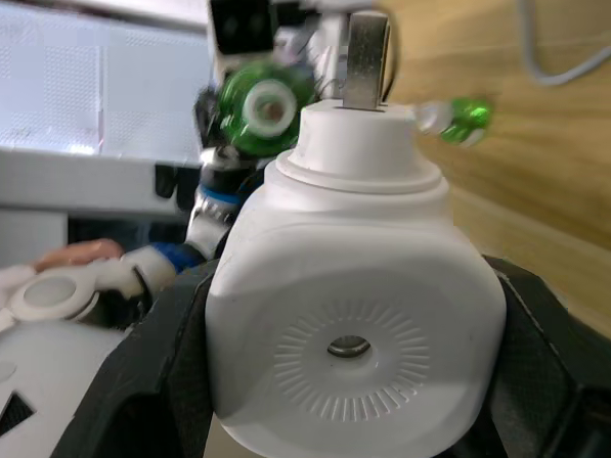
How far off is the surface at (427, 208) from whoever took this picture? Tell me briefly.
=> Roughly 2.9 in.
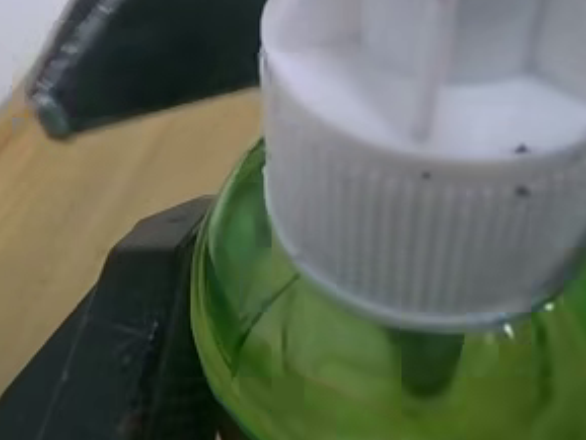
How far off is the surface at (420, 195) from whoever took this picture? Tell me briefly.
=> Roughly 2.1 in.
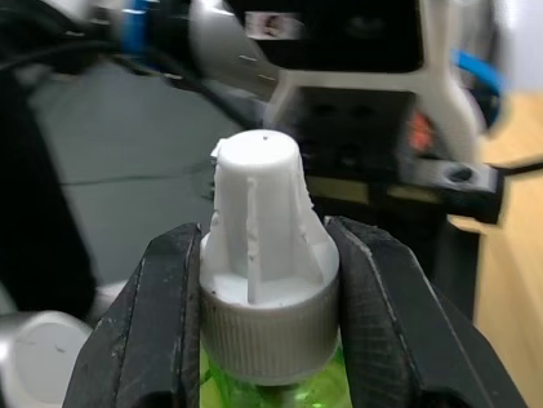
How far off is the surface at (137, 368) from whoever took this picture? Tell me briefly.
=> Roughly 2.4 in.
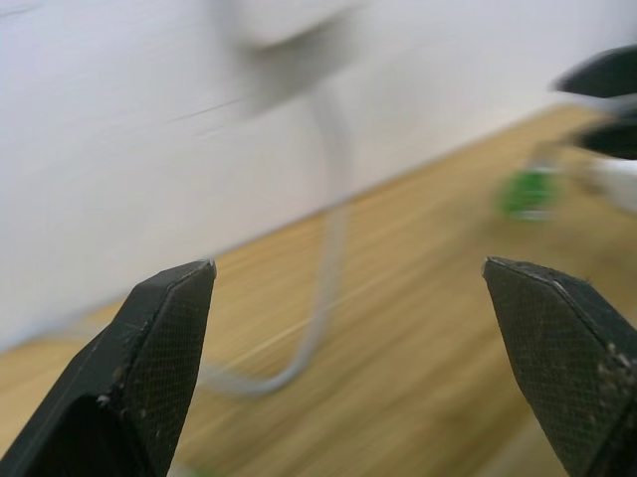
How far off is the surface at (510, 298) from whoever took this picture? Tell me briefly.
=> Roughly 3.5 in.
